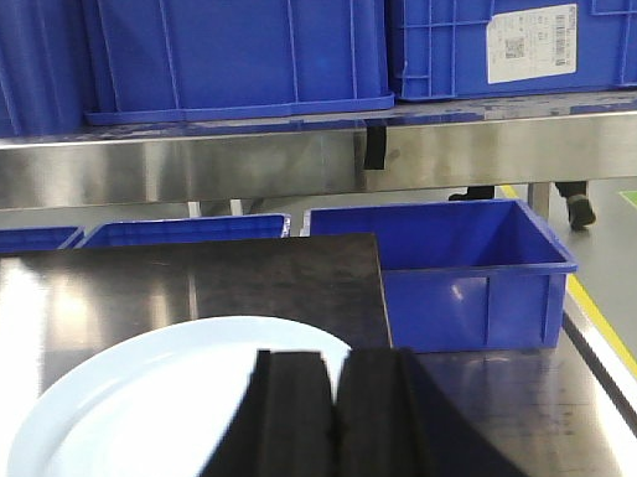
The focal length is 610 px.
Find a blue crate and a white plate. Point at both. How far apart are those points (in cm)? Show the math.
Blue crate: pixel (475, 270), depth ≈ 106.8 cm
White plate: pixel (112, 446), depth ≈ 32.4 cm
Difference across the image ≈ 37.0 cm
Depth difference = 106.8 - 32.4 = 74.4 cm
Distance = √(difference across the image² + depth difference²) = √(37.0² + 74.4²) = 83.1 cm
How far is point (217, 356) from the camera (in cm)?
38.6
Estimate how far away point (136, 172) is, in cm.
54.3
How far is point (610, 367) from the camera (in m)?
1.02
